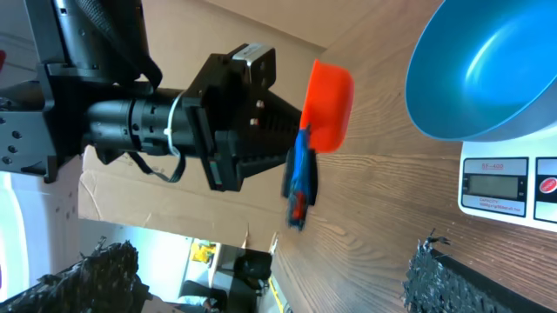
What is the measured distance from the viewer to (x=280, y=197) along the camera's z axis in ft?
3.321

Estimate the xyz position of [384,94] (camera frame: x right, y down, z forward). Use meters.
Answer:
(0.214, -0.120, 0.557)

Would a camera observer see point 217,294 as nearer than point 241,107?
No

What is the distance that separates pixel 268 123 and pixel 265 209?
0.807 meters

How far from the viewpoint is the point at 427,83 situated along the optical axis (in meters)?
0.325

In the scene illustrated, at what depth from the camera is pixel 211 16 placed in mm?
896

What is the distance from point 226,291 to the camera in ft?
8.745

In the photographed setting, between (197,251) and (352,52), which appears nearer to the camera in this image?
(352,52)

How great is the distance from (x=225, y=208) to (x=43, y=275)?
683 millimetres

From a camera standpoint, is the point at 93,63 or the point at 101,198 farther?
the point at 101,198

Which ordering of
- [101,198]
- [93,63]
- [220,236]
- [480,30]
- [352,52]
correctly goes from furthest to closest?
[220,236] > [101,198] > [352,52] > [480,30] > [93,63]

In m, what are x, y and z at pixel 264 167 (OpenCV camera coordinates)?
(-0.009, 0.010, 0.220)

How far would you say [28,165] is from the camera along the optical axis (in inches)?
8.50

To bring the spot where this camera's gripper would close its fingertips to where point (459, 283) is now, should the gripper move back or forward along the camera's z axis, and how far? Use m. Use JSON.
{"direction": "back", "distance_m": 0.023}

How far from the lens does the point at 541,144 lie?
0.823 feet

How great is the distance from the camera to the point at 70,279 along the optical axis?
0.065 metres

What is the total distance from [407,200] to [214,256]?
8.213ft

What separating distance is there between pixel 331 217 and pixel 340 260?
10.7cm

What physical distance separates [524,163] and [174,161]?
83.8cm

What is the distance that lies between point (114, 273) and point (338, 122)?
0.141 metres

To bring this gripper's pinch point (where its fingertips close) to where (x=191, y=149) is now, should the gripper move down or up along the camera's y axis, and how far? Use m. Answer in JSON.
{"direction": "up", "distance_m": 0.039}

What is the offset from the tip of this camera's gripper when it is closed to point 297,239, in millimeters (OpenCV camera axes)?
(61, 210, 723)

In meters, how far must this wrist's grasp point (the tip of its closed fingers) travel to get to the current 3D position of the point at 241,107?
0.137

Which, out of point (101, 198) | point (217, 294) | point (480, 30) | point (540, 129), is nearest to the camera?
point (540, 129)

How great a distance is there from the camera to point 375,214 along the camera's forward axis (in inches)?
19.46

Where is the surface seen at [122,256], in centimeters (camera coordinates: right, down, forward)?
(-4.6, 3.1, 8.5)

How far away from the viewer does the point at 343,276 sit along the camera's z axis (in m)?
0.545
